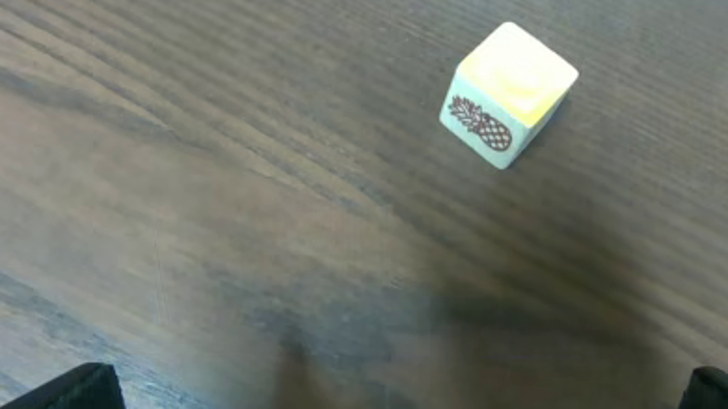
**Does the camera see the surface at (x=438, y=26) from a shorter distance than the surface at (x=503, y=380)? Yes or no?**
no

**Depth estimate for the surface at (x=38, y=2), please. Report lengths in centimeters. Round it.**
Looks like 21 centimeters.

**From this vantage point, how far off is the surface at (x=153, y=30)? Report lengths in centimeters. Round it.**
Roughly 21 centimeters.

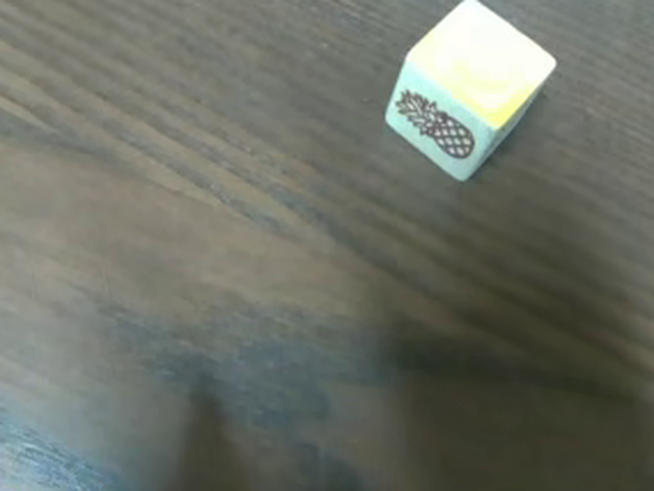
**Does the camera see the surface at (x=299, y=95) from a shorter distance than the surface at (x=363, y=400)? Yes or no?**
no

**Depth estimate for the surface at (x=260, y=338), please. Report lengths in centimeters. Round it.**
Looks like 18 centimeters.

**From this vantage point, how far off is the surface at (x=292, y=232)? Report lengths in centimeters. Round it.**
Roughly 19 centimeters.

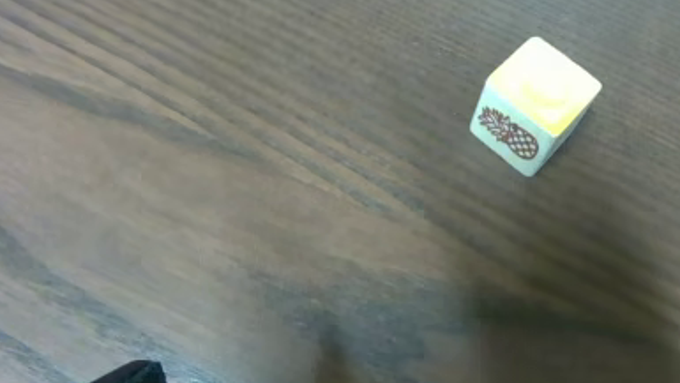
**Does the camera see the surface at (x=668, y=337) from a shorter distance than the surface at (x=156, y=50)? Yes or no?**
yes

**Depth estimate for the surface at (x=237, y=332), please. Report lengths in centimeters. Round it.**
Looks like 18 centimeters.

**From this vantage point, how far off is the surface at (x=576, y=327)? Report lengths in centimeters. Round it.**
Roughly 17 centimeters.

